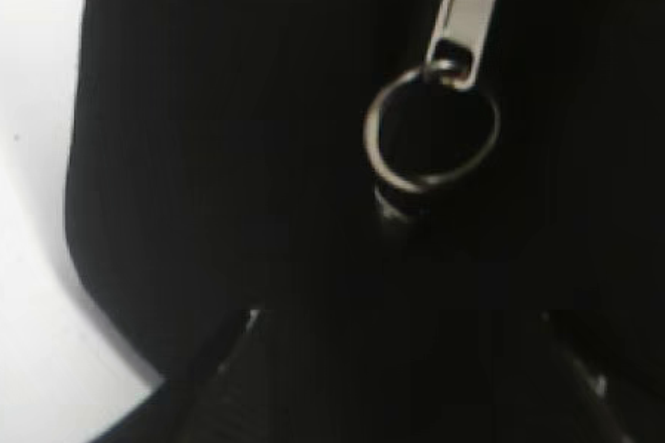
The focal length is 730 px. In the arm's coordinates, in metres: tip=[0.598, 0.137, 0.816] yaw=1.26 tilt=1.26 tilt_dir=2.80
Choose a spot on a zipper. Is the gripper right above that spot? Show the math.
Zipper: at (465, 14)
Spot straight below the gripper: (391, 425)
Offset right in the image ≈ 0.004 m
Offset up in the image ≈ 0.033 m
Image right, in the arm's axes = (cos(yaw), sin(yaw)) = (cos(1.26), sin(1.26)) = (0.306, 0.952)
Image up, in the arm's axes = (-sin(yaw), cos(yaw)) = (-0.952, 0.306)
Move = offset right × image right + offset up × image up = 0.004 × (0.306, 0.952) + 0.033 × (-0.952, 0.306) = (-0.030, 0.014) m
Goal = tip + move = (0.598, 0.137) + (-0.030, 0.014) = (0.568, 0.151) m
Distance to move = √((-0.030)² + 0.014²) = 0.033 m
Lined up (within 0.02 m)? 0.033 ≥ 0.02, so no
